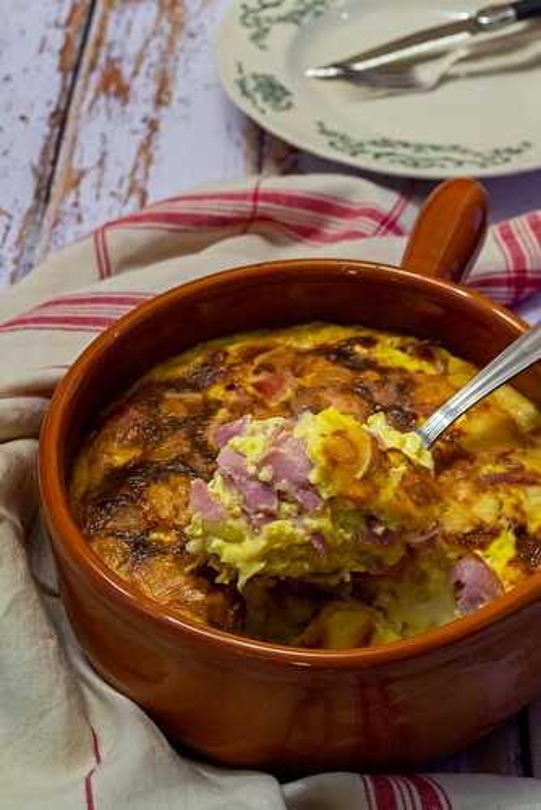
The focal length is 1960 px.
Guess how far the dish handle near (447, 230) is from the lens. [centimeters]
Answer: ~86.5 centimeters
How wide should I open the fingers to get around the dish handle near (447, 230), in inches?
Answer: ~1.2 inches
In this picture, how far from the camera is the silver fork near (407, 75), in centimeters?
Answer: ~109.1 centimeters
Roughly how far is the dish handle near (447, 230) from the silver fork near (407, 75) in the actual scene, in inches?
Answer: ~9.8 inches
